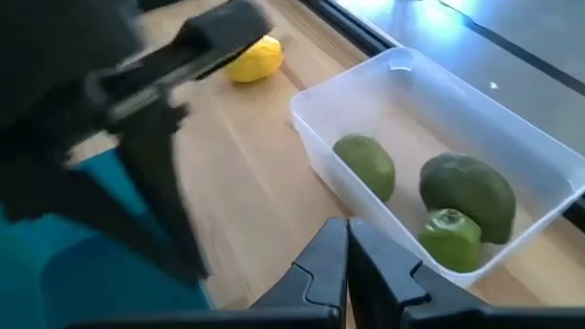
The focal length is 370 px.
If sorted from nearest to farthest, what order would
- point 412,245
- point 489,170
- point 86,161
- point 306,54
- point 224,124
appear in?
point 412,245, point 489,170, point 86,161, point 224,124, point 306,54

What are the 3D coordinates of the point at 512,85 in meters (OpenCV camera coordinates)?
(0.978, -0.351, 1.600)

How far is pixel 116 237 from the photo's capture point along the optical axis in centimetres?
15.0

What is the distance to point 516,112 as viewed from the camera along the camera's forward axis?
1.498 metres

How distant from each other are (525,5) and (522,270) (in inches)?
90.44

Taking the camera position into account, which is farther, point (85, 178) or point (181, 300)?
point (181, 300)

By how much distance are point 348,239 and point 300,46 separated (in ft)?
1.330

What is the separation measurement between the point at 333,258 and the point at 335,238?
0.034ft

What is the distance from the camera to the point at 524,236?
0.678 feet

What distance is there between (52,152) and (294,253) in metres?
0.184

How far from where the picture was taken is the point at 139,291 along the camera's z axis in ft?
0.917

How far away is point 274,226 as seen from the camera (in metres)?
0.301

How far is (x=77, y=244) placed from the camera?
1.025 feet

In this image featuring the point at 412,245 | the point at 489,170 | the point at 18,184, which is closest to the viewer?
the point at 18,184

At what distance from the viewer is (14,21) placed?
0.306ft

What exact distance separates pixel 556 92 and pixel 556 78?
0.329 ft

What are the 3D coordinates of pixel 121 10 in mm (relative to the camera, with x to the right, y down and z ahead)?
(-45, -41, 102)

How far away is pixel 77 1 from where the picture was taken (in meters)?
0.095

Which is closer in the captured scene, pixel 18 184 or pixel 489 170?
pixel 18 184

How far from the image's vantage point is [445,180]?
256 millimetres

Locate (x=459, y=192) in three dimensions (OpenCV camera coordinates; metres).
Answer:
(0.114, 0.019, 0.247)

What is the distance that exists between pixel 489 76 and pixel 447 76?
5.228 feet

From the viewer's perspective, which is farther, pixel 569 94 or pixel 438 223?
pixel 569 94
